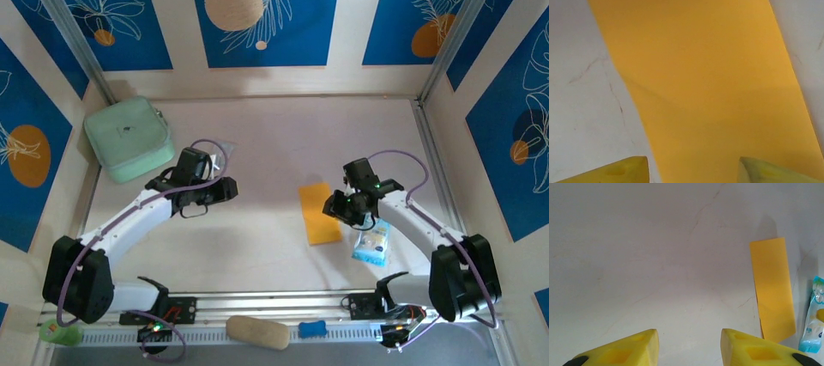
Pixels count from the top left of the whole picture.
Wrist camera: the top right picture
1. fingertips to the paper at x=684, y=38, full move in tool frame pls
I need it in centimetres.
Left by 0.5 centimeters, then up by 1.8 centimeters, then forward by 7.2 centimeters.
